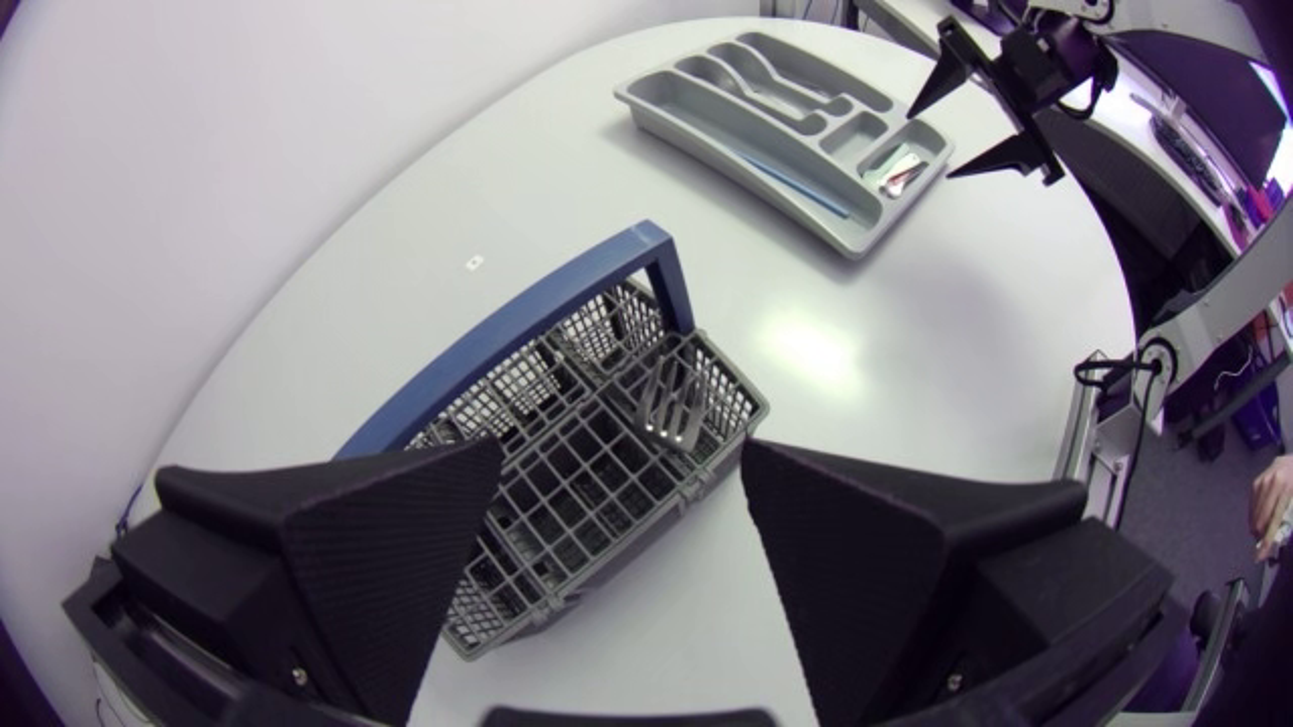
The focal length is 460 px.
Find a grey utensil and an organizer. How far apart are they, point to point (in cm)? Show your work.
Grey utensil: at (671, 404), depth: about 24.4 cm
Organizer: at (720, 114), depth: about 51.4 cm
Gap across the image: about 32.0 cm
Depth gap = 51.4 - 24.4 = 27.0 cm
Straight-line distance = sqrt(gap across the image^2 + depth gap^2) = sqrt(32.0^2 + 27.0^2) = 41.9 cm
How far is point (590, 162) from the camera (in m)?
0.54
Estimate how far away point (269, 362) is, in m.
0.46
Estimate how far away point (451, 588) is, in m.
0.08
